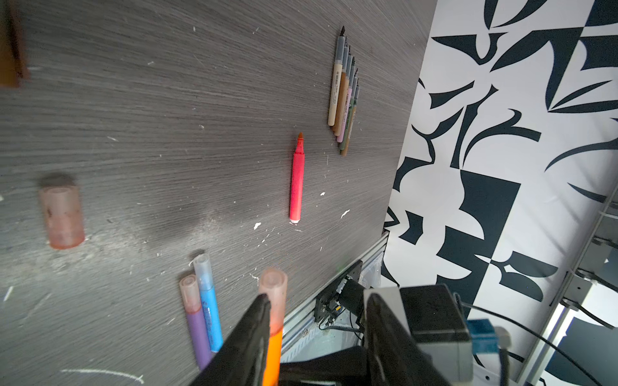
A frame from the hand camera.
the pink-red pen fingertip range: 20.9 centimetres
